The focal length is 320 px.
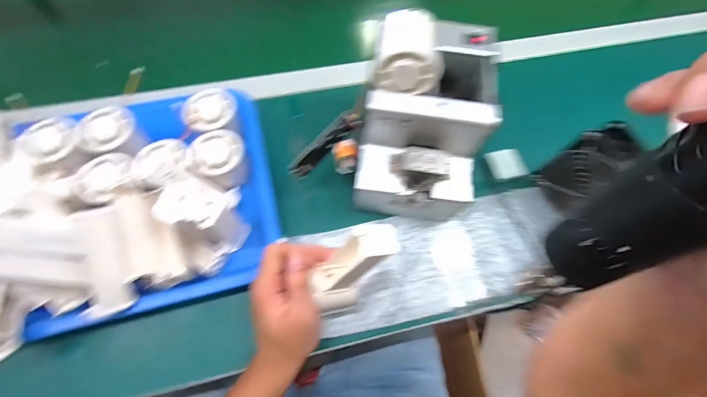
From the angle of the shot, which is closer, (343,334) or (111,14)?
(343,334)

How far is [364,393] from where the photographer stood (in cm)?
47.1

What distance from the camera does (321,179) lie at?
43.9 centimetres

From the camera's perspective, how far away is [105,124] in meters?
0.379

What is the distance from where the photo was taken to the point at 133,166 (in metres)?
0.361

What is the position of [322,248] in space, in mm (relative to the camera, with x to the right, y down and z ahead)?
(-32, 51, 334)

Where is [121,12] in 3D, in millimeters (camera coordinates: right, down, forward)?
(-731, -585, 995)

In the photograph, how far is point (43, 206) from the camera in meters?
0.323

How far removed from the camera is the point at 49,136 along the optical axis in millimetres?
358

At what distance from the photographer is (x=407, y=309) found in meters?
0.379

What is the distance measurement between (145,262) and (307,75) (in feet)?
1.051

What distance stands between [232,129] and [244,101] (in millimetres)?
45

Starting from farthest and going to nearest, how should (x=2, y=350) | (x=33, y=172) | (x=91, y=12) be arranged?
(x=91, y=12), (x=33, y=172), (x=2, y=350)

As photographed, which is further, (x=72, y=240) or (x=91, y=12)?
(x=91, y=12)

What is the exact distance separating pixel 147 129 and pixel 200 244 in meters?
0.165

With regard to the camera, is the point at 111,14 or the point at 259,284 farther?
the point at 111,14

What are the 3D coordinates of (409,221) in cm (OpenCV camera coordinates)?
(7.1, 3.0, 41.9)

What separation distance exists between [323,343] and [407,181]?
198 millimetres

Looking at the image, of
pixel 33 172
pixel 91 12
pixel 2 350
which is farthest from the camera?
pixel 91 12

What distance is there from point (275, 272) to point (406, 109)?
7.94 inches

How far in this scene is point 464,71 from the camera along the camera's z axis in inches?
14.26

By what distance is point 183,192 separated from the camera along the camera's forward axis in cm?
31.1

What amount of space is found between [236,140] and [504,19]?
70.3cm
